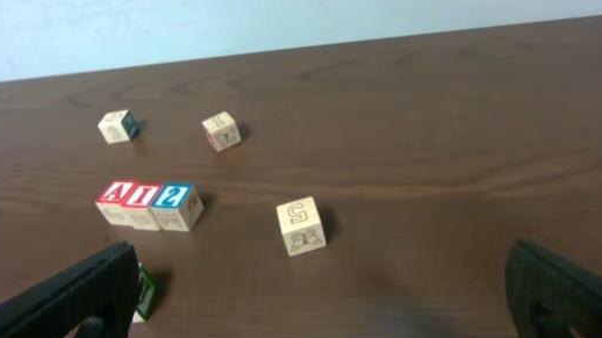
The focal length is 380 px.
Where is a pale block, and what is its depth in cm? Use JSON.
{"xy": [220, 126], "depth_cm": 41.2}
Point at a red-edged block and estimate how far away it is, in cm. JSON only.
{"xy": [137, 205], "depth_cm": 32.8}
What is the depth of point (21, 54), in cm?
74.0
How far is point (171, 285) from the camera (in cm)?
29.3
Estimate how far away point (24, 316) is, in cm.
6.3
